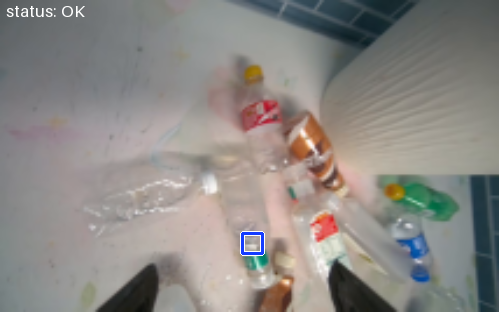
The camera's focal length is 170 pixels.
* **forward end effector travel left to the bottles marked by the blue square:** 0.12 m.
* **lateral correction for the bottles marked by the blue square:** Right.
